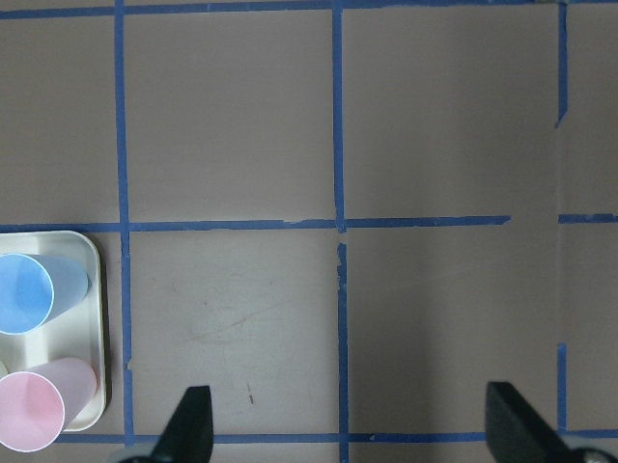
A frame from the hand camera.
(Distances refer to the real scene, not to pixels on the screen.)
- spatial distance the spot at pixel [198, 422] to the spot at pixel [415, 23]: 47.6 cm
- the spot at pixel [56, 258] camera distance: 45.6 cm
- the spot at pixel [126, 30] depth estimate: 49.0 cm
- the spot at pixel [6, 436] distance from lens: 42.3 cm
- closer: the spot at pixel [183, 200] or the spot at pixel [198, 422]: the spot at pixel [198, 422]
